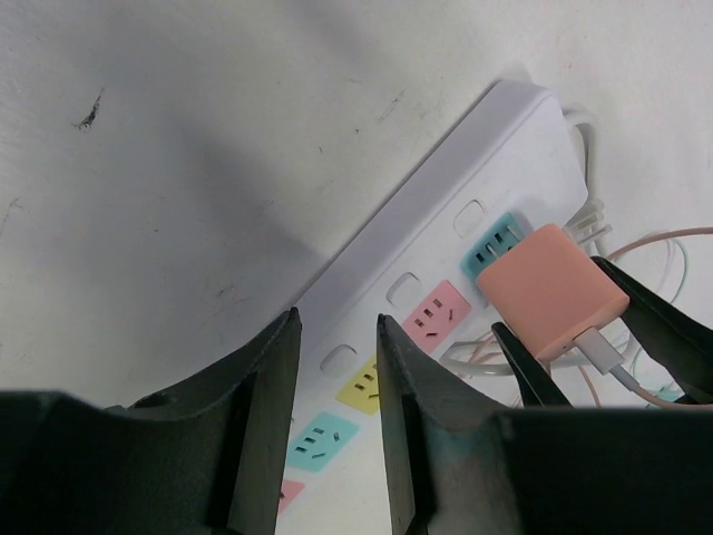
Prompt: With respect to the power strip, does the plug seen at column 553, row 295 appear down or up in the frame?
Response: down

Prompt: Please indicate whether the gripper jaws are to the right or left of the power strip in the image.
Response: left

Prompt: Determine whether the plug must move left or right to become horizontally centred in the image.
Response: left

